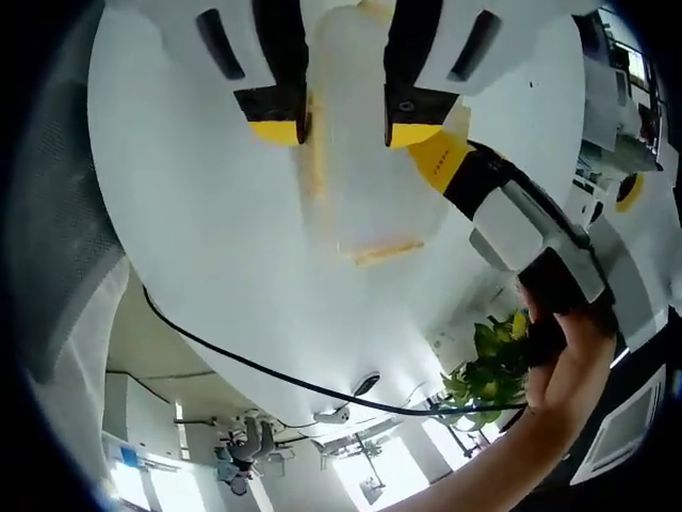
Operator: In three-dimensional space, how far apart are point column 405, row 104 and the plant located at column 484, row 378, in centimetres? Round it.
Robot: 55
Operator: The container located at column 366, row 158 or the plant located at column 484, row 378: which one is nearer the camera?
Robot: container
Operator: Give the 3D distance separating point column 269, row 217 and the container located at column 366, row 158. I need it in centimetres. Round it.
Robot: 10
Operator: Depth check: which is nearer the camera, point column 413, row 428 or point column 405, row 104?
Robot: point column 405, row 104
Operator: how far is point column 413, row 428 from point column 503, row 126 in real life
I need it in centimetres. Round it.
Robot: 455
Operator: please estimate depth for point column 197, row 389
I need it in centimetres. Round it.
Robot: 149
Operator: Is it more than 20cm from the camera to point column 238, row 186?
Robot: No.
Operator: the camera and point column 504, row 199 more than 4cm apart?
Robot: Yes.
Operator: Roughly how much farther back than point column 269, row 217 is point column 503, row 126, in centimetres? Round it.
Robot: 4
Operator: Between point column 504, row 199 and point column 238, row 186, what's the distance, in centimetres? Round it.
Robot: 18
